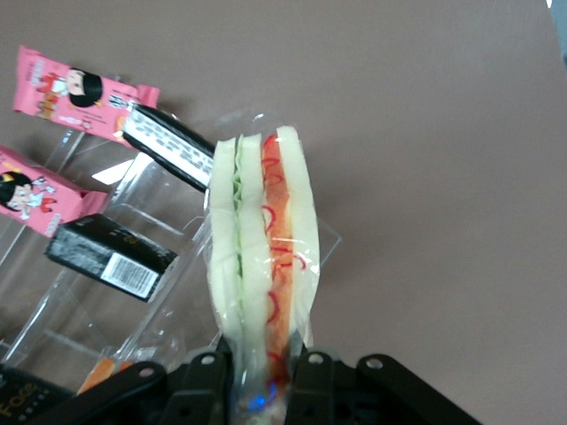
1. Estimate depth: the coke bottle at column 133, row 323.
I can't see the coke bottle here.
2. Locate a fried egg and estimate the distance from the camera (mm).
I don't see any fried egg in this image.
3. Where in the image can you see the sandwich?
column 261, row 257
